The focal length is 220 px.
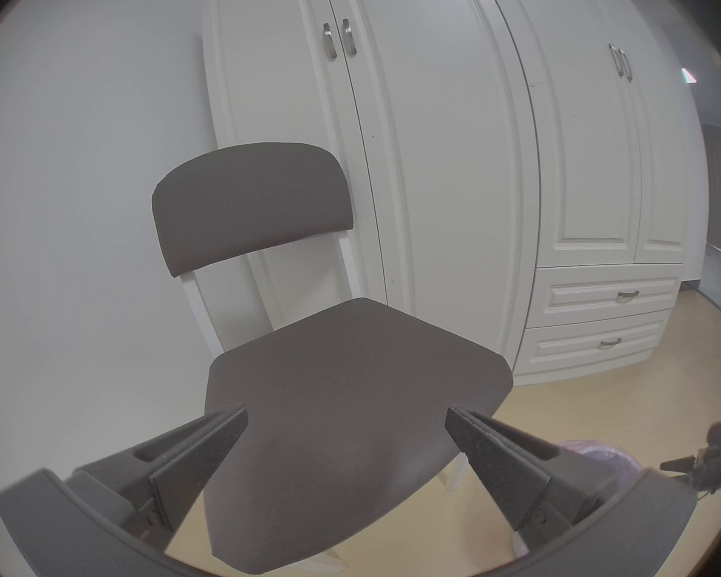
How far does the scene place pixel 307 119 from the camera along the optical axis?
17.21 inches

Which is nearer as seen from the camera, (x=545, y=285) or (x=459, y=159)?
(x=459, y=159)

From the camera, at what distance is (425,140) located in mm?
422

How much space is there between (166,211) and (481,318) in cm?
75.3

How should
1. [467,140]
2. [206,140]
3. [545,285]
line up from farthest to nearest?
1. [206,140]
2. [545,285]
3. [467,140]

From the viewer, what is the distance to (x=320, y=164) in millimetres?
420

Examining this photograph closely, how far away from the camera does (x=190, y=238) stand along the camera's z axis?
0.310 meters

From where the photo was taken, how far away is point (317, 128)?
444 mm

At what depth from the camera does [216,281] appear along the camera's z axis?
72.1 cm

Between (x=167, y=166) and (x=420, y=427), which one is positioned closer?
(x=420, y=427)

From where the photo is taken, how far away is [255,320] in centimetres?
91.3

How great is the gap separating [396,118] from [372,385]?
0.518 meters

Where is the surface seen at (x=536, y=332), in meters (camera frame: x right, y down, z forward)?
(0.529, 0.124, 0.549)

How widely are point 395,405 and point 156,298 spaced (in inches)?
27.00

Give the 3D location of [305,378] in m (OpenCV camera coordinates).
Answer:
(-0.075, 0.123, 0.280)

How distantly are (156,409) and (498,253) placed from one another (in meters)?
1.007

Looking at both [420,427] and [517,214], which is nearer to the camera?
[420,427]

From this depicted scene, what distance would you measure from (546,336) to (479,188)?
48.5 cm

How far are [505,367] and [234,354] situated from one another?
43.4 cm

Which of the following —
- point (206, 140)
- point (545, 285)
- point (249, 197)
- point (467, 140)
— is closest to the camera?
point (249, 197)

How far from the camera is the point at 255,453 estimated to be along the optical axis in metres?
0.176

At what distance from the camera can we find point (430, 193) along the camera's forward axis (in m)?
0.468

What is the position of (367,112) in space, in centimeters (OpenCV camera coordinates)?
(2.1, -39.0, 41.5)
